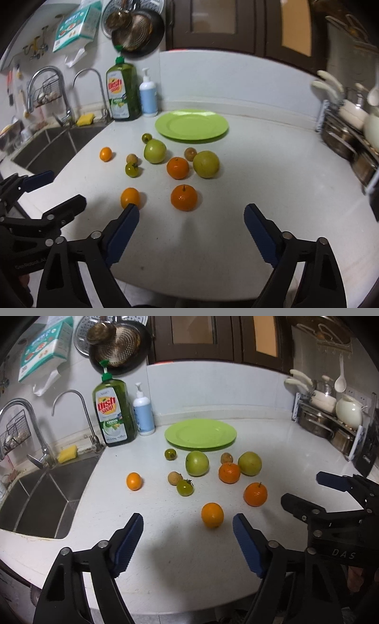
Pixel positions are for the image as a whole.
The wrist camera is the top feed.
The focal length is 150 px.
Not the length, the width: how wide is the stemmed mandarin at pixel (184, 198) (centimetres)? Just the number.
4.0
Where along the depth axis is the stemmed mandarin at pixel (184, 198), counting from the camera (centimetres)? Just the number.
20.3
